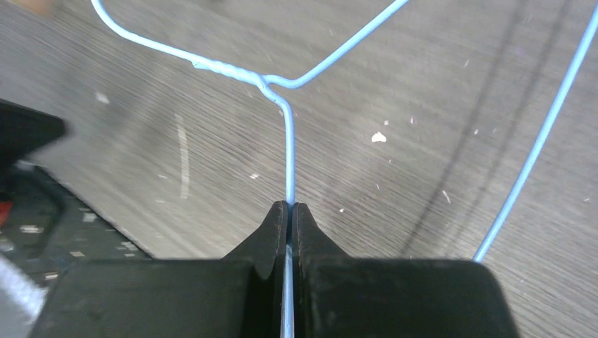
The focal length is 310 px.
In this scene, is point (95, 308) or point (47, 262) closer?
point (95, 308)

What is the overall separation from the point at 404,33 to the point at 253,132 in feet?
0.47

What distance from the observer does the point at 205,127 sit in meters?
0.28

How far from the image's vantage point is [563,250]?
0.20m

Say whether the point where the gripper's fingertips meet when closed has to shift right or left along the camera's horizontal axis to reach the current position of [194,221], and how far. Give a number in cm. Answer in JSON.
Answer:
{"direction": "left", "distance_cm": 8.7}

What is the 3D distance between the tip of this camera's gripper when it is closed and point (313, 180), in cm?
10.0

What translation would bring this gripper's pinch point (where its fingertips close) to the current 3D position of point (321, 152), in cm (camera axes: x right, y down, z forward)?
(2.4, -3.4, 9.8)

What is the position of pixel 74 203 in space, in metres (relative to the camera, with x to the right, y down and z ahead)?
(-0.229, 0.032, 0.314)

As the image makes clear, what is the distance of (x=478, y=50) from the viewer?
0.22 m

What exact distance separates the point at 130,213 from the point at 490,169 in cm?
31.2

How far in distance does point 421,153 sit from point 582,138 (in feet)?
0.33

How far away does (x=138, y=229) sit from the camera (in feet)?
0.95

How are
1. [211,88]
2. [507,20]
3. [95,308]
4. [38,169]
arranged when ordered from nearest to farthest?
[95,308]
[507,20]
[211,88]
[38,169]

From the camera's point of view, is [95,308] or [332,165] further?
[332,165]

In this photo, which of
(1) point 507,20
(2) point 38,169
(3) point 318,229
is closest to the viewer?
(3) point 318,229

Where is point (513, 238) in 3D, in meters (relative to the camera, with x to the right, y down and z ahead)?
(0.149, 0.045, 0.206)

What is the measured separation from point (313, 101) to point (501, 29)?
0.14 metres

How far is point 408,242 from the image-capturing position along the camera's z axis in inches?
8.82

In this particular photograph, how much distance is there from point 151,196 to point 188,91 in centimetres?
10.6

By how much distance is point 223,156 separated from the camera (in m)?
0.27

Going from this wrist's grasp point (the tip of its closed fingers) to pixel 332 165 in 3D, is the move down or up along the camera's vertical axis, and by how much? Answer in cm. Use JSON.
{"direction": "up", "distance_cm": 2.4}

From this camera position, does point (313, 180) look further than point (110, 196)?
No

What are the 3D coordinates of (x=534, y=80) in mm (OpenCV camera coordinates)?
(166, -64, 209)

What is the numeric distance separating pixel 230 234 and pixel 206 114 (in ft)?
0.36

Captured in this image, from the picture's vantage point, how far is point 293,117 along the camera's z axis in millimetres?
255

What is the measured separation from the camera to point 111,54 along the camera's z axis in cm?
31.5

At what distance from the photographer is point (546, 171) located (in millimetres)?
204
